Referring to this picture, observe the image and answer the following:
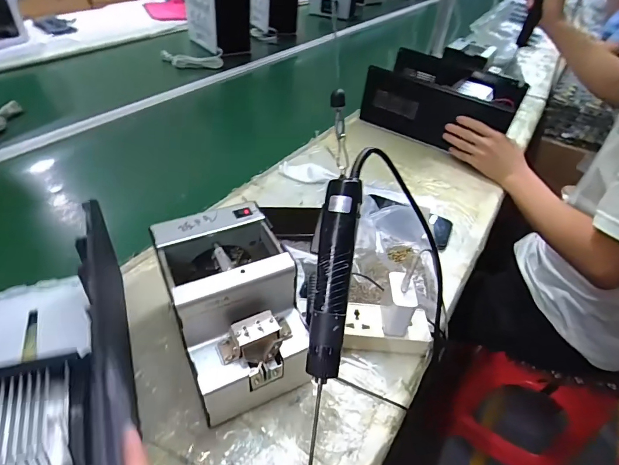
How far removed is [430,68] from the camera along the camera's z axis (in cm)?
101.1

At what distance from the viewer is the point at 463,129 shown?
79.6 centimetres

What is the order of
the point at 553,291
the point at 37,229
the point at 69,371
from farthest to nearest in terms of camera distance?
the point at 37,229
the point at 553,291
the point at 69,371

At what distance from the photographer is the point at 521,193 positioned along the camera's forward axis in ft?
2.360

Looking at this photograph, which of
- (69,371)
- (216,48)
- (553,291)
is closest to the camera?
(69,371)

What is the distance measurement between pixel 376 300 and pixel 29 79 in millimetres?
1209

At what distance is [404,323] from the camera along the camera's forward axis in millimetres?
446

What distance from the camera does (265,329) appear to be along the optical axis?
376 mm

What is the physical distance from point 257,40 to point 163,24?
0.336m

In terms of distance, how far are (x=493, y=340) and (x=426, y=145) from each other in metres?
0.485

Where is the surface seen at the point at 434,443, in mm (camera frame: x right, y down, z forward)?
(336, 565, 1013)

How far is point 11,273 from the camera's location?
0.837 meters

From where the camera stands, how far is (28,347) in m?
0.438

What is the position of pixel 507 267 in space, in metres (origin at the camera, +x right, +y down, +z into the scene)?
(0.455, 0.080, 0.865)

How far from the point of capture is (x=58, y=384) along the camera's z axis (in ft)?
1.008

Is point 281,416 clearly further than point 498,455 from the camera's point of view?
No

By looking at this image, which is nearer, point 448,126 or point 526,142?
point 448,126

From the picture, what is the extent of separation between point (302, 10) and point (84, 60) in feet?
3.286

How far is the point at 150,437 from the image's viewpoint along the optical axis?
1.246ft

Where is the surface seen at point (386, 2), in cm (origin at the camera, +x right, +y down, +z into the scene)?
(42.8, -127.3, 208.5)

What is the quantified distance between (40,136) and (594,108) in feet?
5.442

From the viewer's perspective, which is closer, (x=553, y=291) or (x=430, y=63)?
(x=553, y=291)

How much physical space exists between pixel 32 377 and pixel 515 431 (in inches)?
52.35
